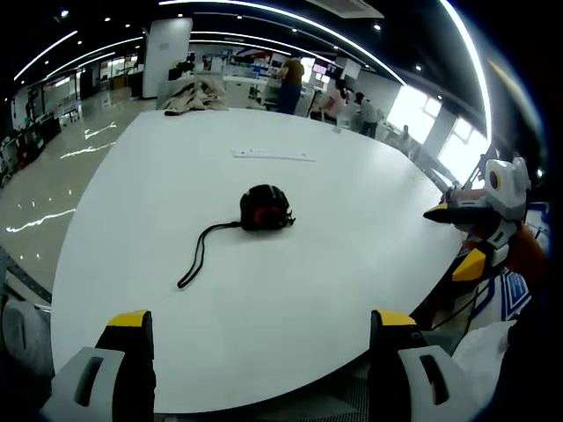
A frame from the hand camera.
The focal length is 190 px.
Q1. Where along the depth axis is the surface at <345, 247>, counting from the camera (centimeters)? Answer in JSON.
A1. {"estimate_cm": 39.0}

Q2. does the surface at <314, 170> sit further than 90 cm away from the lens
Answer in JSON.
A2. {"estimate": false}

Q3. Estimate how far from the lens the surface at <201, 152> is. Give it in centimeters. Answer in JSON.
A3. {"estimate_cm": 51.5}

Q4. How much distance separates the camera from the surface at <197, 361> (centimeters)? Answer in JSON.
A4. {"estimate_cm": 18.7}

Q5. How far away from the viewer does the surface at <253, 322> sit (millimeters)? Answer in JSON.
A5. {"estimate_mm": 247}

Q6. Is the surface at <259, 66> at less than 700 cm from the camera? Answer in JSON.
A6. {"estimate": true}

